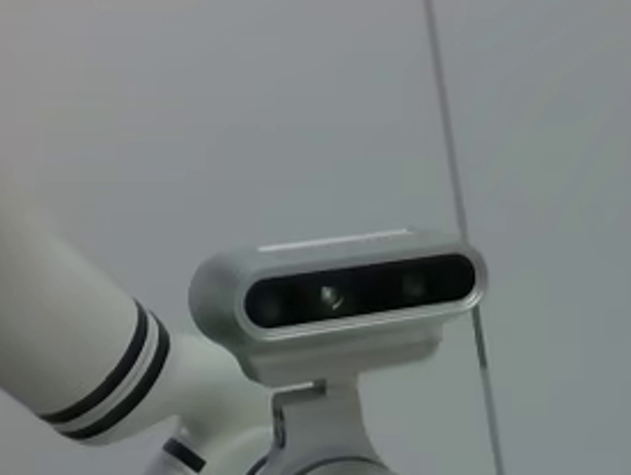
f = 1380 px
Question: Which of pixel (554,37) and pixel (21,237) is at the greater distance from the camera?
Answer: Pixel (554,37).

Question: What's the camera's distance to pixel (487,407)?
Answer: About 84.6cm.

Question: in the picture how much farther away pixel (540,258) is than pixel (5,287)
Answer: About 33.1cm.

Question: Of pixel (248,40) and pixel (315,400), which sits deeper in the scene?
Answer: Pixel (248,40).

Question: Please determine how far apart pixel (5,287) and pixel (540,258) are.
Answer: About 41.2cm.

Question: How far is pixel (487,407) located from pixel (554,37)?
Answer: About 22.8cm.

